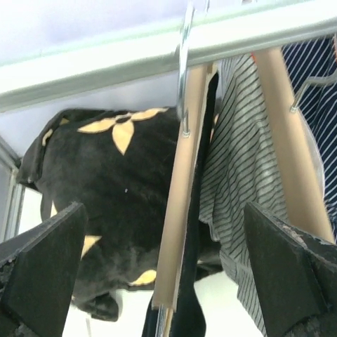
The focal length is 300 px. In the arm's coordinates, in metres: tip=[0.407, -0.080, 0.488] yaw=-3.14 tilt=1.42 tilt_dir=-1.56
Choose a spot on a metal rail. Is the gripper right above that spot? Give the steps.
Metal rail: pixel (76, 67)
Spot straight below the gripper: (167, 223)
Offset right in the picture ≈ -0.029 m
Offset up in the picture ≈ 0.031 m
Picture right, in the arm's axes = (cos(yaw), sin(yaw)) = (cos(-3.14), sin(-3.14)) = (-1.000, -0.002)
Picture up, in the arm's axes = (-sin(yaw), cos(yaw)) = (0.002, -1.000)
Move = offset right × picture right + offset up × picture up = -0.029 × (-1.000, -0.002) + 0.031 × (0.002, -1.000) = (0.029, -0.031) m
Target = tip + move = (0.407, -0.080) + (0.029, -0.031) = (0.436, -0.111) m
Length of the move = √(0.029² + (-0.031)²) = 0.042 m
Lined up (within 0.02 m)? 0.042 ≥ 0.02, so no
